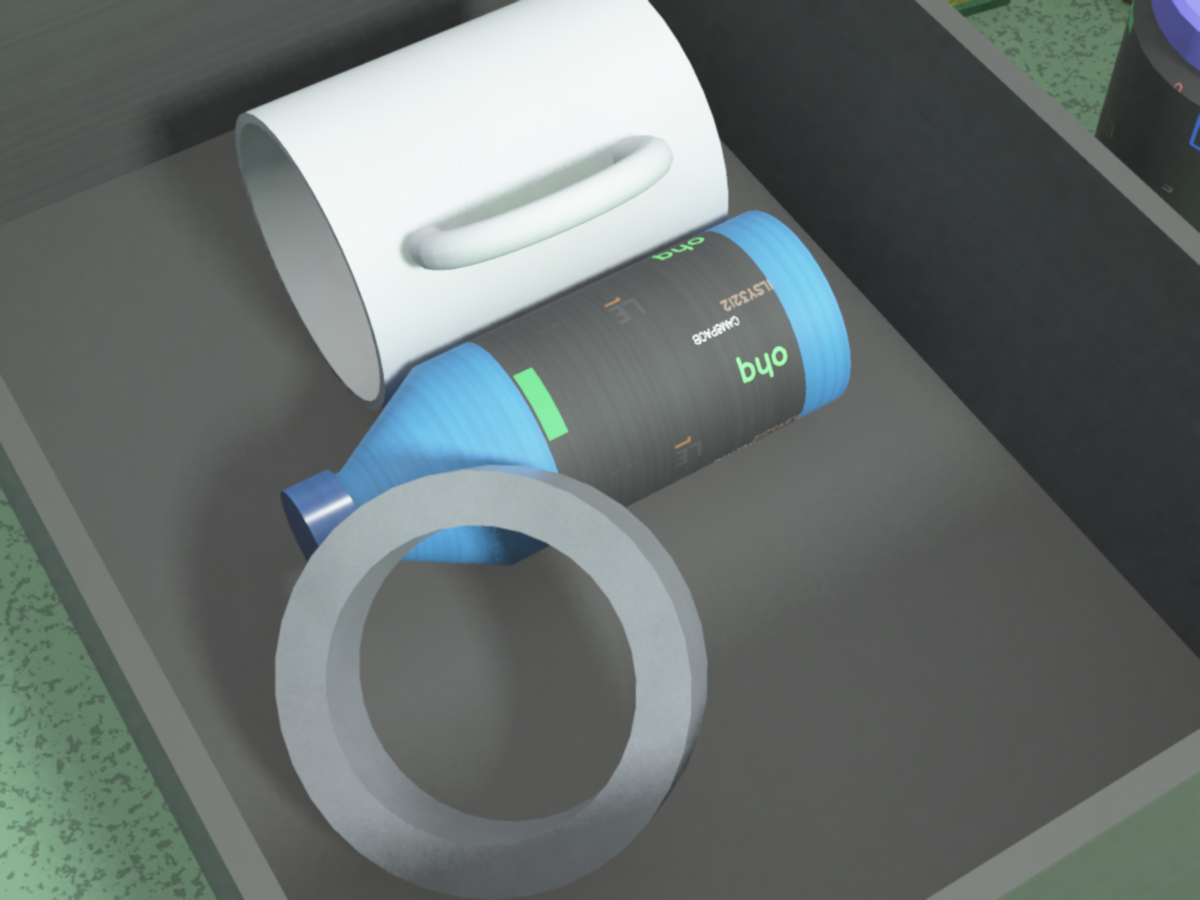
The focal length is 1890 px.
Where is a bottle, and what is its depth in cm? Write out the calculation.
Position in the image: (607, 386)
Edge pixels: (297, 540), (831, 291)
Size in the image = sqrt((831 - 297)**2 + (540 - 291)**2) = 589 px
Physical size ~ 15.8 cm
Distance = focal length * physical size / size in the image = 1890 * 15.8 / 589 = 50.7 cm
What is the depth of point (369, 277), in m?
0.491
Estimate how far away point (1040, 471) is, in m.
0.537
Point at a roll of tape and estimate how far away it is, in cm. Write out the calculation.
Position in the image: (355, 751)
Edge pixels: (279, 717), (704, 648)
Size in the image = sqrt((704 - 279)**2 + (717 - 648)**2) = 431 px
Physical size ~ 10.4 cm
Distance = focal length * physical size / size in the image = 1890 * 10.4 / 431 = 45.6 cm
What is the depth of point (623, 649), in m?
0.509
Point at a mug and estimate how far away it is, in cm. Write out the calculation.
Position in the image: (471, 161)
Edge pixels: (425, 39), (545, 304)
Size in the image = sqrt((545 - 425)**2 + (304 - 39)**2) = 291 px
Physical size ~ 8.1 cm
Distance = focal length * physical size / size in the image = 1890 * 8.1 / 291 = 52.6 cm
